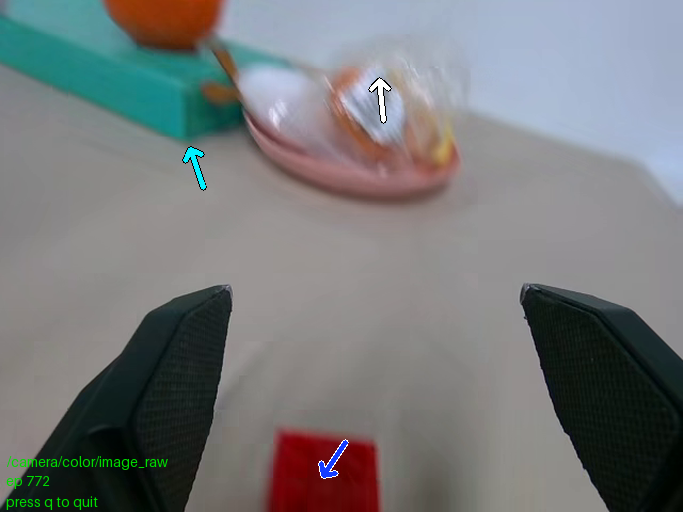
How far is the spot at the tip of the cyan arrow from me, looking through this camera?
12.5 in from the camera.
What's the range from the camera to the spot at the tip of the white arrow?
12.1 in.
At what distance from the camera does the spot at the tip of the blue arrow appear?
I'd estimate 4.6 in.
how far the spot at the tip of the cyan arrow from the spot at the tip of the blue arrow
About 10.6 in, straight-line.
